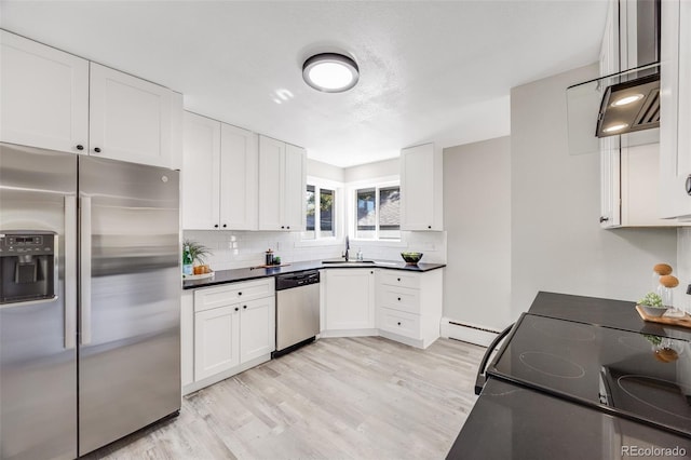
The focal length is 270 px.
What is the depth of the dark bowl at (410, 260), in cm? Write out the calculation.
Edges: (400, 254), (423, 254)
Actual size ≈ 29.7 cm
Size in the image = 423 - 400 = 23 px
Depth = focal length × actual size / size in the image = 270 × 29.7 / 23 = 348.7 cm
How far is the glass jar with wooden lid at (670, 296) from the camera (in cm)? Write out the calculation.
Edges: (666, 274), (674, 317)
Actual size ≈ 21.2 cm
Size in the image = √((674 - 666)² + (317 - 274)²) = 44 px
Depth = focal length × actual size / size in the image = 270 × 21.2 / 44 = 130.1 cm
